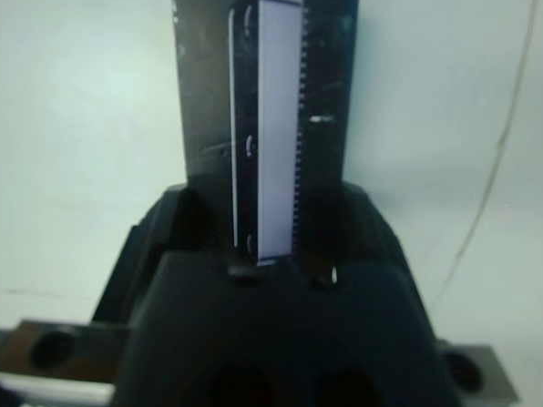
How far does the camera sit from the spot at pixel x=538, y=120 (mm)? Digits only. 130
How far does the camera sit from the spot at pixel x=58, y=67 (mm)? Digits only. 118
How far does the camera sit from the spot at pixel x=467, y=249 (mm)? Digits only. 145
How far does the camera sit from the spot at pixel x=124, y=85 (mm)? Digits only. 120
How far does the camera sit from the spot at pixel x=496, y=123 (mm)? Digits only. 130
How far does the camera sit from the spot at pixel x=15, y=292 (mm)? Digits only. 145
